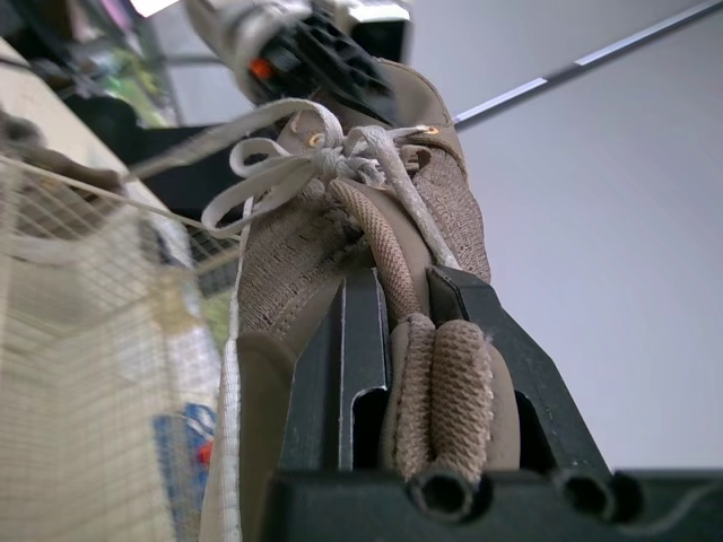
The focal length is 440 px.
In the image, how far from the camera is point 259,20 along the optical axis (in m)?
0.22

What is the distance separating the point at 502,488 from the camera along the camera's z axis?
49 mm

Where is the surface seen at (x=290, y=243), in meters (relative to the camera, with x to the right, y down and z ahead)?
(-0.020, -0.008, 0.126)

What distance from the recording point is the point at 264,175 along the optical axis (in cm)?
13.5

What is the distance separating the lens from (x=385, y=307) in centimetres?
8.3

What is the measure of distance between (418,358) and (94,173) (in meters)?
0.49

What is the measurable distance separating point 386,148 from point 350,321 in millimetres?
66

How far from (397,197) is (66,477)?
39.3 cm

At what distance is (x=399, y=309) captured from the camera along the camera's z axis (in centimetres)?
8.3

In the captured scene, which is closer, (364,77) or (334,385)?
(334,385)

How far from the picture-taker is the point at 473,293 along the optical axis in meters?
0.08

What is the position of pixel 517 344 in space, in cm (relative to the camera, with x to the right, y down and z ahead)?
(2.4, 1.2, 6.9)

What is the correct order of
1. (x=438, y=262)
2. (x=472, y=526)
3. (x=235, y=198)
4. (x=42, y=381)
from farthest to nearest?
(x=42, y=381) > (x=235, y=198) > (x=438, y=262) > (x=472, y=526)

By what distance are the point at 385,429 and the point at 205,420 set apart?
498 millimetres

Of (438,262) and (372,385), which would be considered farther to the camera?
(438,262)

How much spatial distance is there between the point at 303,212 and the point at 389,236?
42 mm

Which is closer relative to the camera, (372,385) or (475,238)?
(372,385)

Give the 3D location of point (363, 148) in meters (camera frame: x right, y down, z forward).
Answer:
(0.000, -0.035, 0.127)

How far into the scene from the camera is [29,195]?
399 mm

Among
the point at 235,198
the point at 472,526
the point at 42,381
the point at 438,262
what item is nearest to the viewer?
the point at 472,526

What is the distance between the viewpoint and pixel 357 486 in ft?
0.17

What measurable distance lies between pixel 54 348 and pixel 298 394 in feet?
1.49

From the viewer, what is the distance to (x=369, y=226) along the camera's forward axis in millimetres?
100
